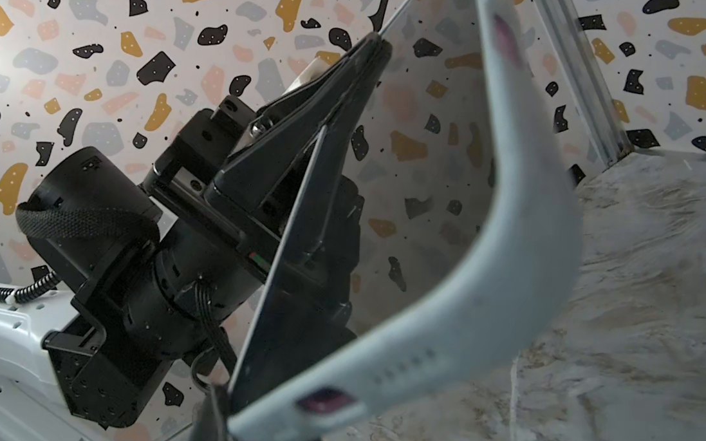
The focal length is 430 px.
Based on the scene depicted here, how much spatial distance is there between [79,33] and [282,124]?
57.2 centimetres

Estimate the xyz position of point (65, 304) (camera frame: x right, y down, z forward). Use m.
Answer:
(-0.201, 0.056, 0.276)

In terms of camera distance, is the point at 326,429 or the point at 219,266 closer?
the point at 326,429

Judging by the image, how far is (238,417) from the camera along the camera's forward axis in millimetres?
80

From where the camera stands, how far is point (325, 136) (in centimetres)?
16.0

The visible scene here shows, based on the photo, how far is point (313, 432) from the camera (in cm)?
7.2

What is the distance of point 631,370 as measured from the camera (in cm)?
48.6

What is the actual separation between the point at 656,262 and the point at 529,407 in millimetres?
225

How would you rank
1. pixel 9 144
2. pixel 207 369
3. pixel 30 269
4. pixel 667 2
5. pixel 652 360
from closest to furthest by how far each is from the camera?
pixel 207 369, pixel 652 360, pixel 9 144, pixel 30 269, pixel 667 2

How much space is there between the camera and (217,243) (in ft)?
0.61

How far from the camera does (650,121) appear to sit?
2.507 feet

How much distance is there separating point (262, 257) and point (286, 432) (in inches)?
4.53

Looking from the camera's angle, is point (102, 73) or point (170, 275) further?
point (102, 73)

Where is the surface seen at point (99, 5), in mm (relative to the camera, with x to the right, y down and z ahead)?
(-370, -296, 546)

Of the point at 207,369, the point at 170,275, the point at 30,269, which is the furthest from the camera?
the point at 30,269

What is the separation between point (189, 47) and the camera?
60.1 cm

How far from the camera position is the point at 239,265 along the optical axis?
0.647ft

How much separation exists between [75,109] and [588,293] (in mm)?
705

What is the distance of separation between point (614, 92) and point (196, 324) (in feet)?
2.55

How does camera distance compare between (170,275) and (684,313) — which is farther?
(684,313)

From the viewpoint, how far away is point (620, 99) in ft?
2.56

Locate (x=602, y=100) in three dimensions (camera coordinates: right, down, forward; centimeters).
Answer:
(38.7, -18.9, 79.0)

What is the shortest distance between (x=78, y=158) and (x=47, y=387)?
0.15 metres
